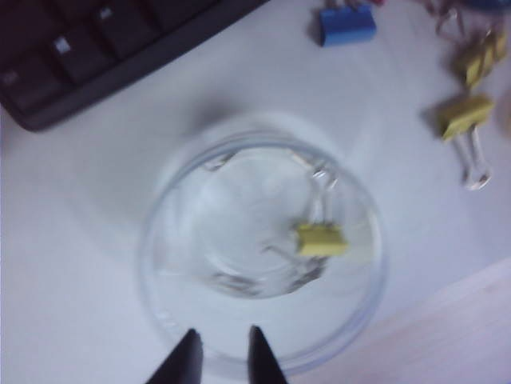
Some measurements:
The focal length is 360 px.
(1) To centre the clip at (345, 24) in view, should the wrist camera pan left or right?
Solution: right
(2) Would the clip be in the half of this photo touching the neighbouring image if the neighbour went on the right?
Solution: yes
